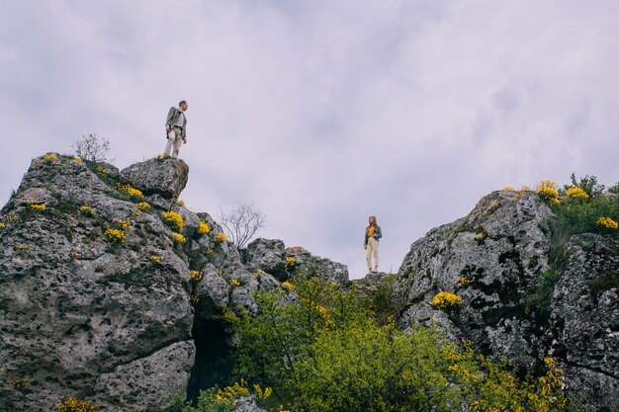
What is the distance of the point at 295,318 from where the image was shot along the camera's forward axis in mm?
19359

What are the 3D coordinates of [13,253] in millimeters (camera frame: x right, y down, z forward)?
(-11198, 1795, 16938)

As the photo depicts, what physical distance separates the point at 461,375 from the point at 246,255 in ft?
69.9

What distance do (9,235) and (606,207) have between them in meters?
24.5

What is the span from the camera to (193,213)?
84.9 ft

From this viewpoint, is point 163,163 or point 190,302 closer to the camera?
point 190,302

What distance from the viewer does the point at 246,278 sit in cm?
2370

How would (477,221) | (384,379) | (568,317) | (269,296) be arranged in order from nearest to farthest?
(384,379)
(568,317)
(269,296)
(477,221)

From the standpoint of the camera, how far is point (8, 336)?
15648 millimetres

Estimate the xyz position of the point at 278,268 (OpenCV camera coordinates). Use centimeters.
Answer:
(-209, 417, 3002)

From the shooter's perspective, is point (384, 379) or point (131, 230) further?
point (131, 230)

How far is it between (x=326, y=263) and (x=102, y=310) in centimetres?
1793

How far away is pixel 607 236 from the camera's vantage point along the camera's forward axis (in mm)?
17906

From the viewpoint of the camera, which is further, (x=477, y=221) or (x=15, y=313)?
(x=477, y=221)

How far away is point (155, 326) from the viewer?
17.9 m

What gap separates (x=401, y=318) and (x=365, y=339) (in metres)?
7.63

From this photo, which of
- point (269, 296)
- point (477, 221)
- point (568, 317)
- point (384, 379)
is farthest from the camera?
point (477, 221)

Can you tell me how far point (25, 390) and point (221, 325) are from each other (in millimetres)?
8611

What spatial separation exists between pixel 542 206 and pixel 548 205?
0.62 metres

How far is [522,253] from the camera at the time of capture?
19625 millimetres

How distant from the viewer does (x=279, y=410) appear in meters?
16.5

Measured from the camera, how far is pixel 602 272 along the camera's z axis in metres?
15.7

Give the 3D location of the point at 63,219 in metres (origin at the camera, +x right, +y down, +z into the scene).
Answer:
(-10.49, 0.59, 19.12)
